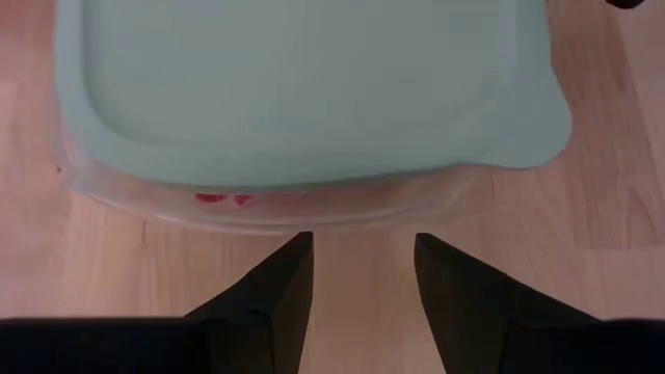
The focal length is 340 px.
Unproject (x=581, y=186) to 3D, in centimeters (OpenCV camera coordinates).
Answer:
(12.0, -0.2, 16.3)

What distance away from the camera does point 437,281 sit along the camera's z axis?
0.09 m

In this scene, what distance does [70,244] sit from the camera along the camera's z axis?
6.96 inches

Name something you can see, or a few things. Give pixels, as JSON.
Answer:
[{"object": "pale blue lid", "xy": [312, 83]}]

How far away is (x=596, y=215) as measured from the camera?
15.9 centimetres

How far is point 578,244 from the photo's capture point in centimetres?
15.8

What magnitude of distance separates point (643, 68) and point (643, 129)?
0.03m

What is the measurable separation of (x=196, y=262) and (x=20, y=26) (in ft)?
0.62

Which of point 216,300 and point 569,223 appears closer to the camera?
point 216,300

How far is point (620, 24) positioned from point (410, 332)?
0.20 metres

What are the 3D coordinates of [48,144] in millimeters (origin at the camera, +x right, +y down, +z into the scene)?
(-163, -26, 190)

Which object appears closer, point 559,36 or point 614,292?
point 614,292

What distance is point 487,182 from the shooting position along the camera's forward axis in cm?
16.7

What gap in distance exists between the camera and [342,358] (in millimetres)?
156

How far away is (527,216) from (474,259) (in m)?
0.10

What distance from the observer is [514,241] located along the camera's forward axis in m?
0.16

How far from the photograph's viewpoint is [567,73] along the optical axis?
175mm

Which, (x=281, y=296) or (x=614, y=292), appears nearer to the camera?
(x=281, y=296)
